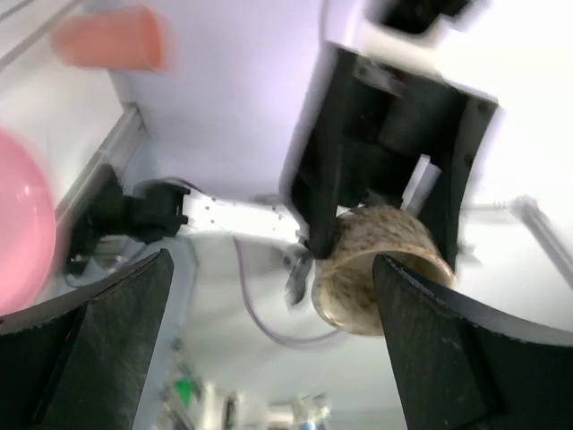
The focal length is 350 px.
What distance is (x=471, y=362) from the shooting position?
0.070m

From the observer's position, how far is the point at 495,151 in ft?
2.639

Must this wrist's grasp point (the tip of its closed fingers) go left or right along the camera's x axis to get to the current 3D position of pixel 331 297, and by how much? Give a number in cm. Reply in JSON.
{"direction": "right", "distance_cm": 3.3}

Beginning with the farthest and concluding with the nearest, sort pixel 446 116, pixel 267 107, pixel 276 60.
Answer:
1. pixel 267 107
2. pixel 276 60
3. pixel 446 116

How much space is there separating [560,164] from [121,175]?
3.153ft

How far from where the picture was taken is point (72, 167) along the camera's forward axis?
47.3cm

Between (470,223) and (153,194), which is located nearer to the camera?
(153,194)

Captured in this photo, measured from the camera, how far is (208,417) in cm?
105.9

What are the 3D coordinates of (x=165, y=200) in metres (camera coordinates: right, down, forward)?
(-0.181, -0.026, 0.527)

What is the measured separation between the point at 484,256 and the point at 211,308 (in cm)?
87.0

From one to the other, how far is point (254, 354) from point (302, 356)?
0.603ft

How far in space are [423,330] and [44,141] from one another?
0.479m

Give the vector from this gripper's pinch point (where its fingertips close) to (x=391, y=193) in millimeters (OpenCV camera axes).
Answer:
(82, -35, 102)

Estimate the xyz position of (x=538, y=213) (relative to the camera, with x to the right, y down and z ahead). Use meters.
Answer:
(0.665, -0.010, 0.910)

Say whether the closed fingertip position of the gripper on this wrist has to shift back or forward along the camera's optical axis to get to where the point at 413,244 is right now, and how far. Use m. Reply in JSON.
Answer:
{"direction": "forward", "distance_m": 0.026}

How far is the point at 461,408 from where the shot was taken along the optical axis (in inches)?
2.96

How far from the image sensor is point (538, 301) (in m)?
1.140

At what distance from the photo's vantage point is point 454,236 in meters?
0.211

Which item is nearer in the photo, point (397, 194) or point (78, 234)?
point (397, 194)

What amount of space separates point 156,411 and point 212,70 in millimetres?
714

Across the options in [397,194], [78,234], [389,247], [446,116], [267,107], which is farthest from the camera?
[267,107]

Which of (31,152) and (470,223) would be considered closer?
(31,152)

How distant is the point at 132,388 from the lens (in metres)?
0.112

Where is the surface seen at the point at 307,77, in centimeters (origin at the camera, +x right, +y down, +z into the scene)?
(4.4, -27.4, 68.6)

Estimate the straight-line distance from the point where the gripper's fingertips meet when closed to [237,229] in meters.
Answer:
0.414

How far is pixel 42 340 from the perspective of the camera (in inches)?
2.79

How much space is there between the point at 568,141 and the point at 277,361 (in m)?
1.159
